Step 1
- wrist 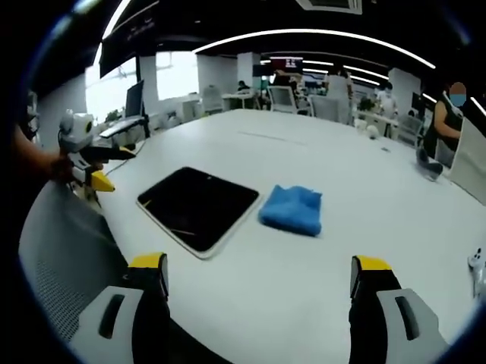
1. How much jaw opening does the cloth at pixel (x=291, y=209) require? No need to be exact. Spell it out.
Four inches
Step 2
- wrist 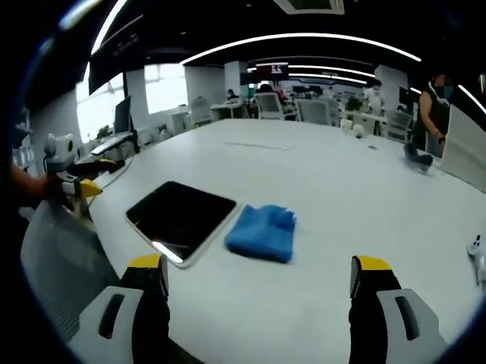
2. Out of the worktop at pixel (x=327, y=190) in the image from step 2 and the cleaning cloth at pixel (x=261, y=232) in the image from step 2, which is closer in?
The cleaning cloth
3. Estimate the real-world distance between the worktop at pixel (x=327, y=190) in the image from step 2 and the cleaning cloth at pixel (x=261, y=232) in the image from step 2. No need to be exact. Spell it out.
Eight inches
